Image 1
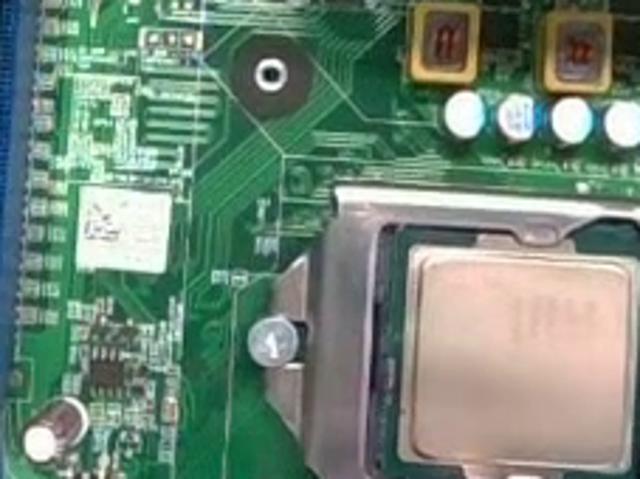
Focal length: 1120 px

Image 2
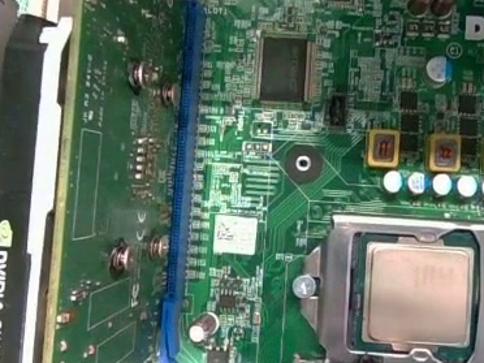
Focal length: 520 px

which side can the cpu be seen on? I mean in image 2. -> Right.
